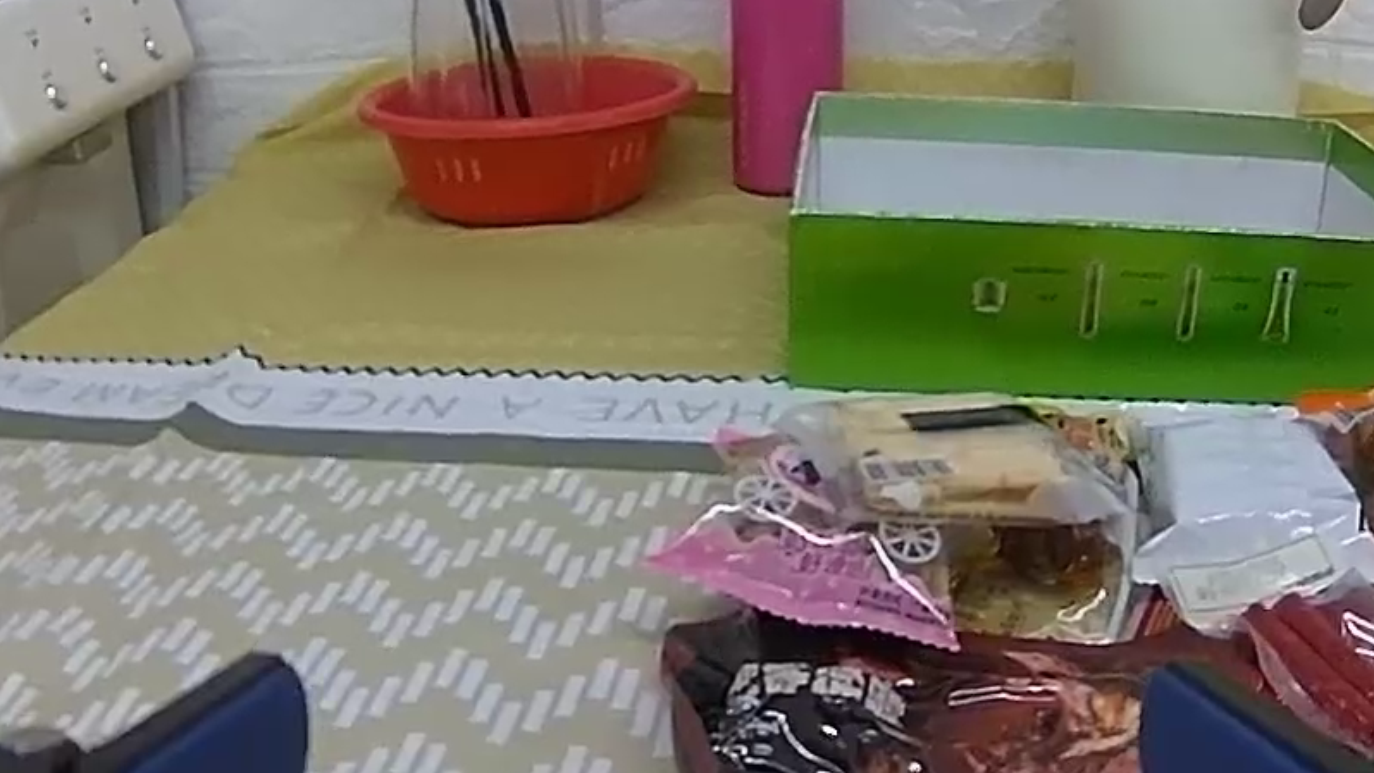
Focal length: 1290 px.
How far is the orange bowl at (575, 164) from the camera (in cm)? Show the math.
Real size ≈ 13.8 cm
Edge pixels: (397, 160), (664, 128)
Size in pixels = √((664 - 397)² + (160 - 128)²) = 269 px
Depth = focal length × real size / size in pixels = 1290 × 13.8 / 269 = 66.2 cm
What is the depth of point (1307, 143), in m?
0.609
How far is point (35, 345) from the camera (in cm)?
51.6
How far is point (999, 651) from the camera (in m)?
0.308
